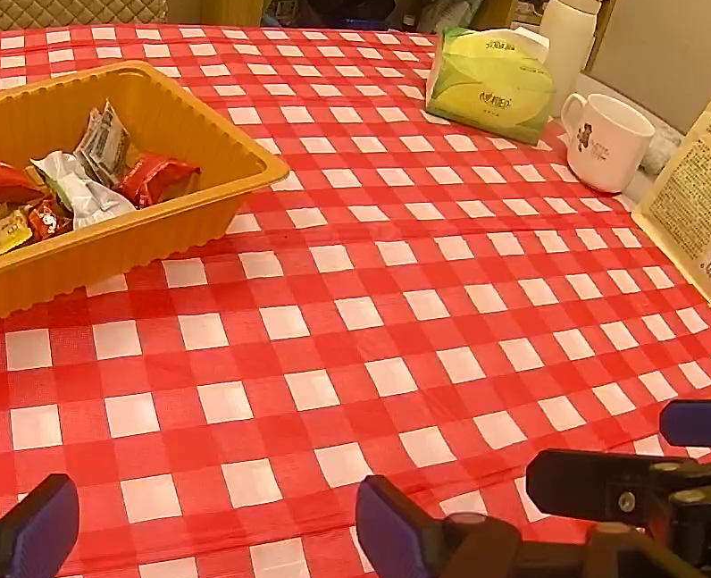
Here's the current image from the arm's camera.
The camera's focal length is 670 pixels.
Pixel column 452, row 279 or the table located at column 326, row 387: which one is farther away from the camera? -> pixel column 452, row 279
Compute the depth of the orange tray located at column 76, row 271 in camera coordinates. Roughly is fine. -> 16 inches
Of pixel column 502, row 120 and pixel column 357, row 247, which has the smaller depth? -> pixel column 357, row 247
